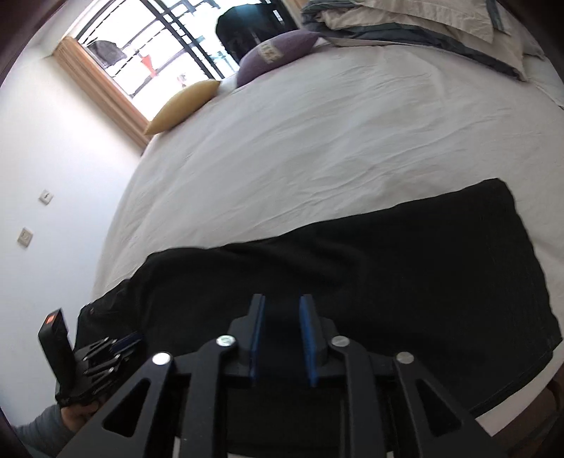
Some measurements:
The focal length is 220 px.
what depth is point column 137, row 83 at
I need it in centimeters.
~176.0 centimeters

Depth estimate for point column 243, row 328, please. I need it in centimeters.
~9.1 centimeters

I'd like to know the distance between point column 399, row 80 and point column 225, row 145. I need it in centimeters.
~40.3 centimeters

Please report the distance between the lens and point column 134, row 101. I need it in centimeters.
~140.5 centimeters

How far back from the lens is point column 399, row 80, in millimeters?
~299 millimeters

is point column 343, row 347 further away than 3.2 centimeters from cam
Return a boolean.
true

